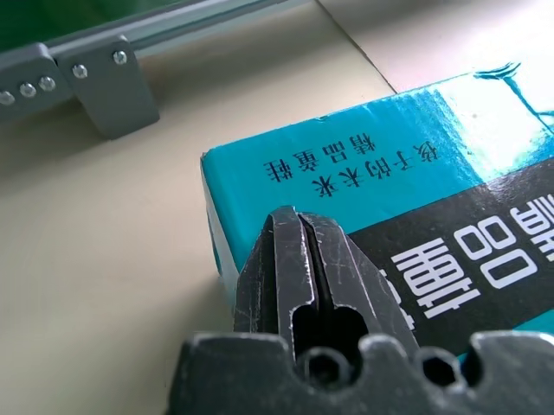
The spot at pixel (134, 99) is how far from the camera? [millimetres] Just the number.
215

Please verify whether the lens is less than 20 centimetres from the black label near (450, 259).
yes

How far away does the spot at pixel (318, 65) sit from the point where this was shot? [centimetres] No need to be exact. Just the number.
27

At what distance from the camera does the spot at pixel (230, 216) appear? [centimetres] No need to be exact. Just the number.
11

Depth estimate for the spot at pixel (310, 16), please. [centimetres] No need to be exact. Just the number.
30

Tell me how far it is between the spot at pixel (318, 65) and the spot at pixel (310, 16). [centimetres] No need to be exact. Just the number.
7

